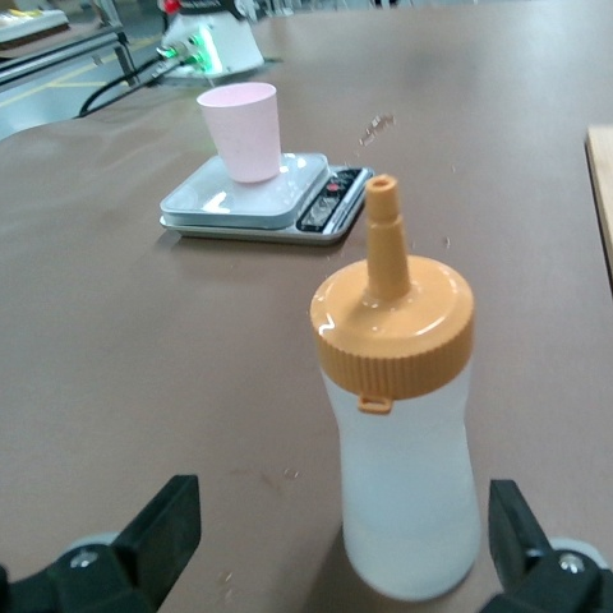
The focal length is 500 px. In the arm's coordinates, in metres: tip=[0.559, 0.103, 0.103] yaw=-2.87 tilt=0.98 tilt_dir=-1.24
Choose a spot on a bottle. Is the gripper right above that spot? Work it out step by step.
Bottle: pixel (404, 434)
Where the gripper would land: (375, 582)
Gap right in the image ~ 0.021 m
Gap up in the image ~ 0.005 m
Image right, in the arm's axes = (cos(yaw), sin(yaw)) = (cos(-2.87), sin(-2.87)) = (-0.963, -0.268)
Image up, in the arm's axes = (-sin(yaw), cos(yaw)) = (0.268, -0.963)
Move = gap right * image right + gap up * image up = 0.021 * (-0.963, -0.268) + 0.005 * (0.268, -0.963) = (-0.019, -0.010) m
Goal = tip + move = (0.559, 0.103) + (-0.019, -0.010) = (0.540, 0.093) m
Length of the move = sqrt((-0.019)**2 + (-0.010)**2) = 0.021 m
Lined up (within 0.02 m)? 0.021 >= 0.02, so no
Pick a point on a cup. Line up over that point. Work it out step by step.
Cup: pixel (240, 127)
Where the gripper would land: (375, 582)
Gap right in the image ~ -0.117 m
Gap up in the image ~ 0.381 m
Image right, in the arm's axes = (cos(yaw), sin(yaw)) = (cos(-2.87), sin(-2.87)) = (-0.963, -0.268)
Image up, in the arm's axes = (-sin(yaw), cos(yaw)) = (0.268, -0.963)
Move = gap right * image right + gap up * image up = -0.117 * (-0.963, -0.268) + 0.381 * (0.268, -0.963) = (0.215, -0.336) m
Goal = tip + move = (0.559, 0.103) + (0.215, -0.336) = (0.774, -0.233) m
Length of the move = sqrt(0.215**2 + (-0.336)**2) = 0.399 m
Lined up before moving (within 0.02 m)? 0.399 >= 0.02, so no
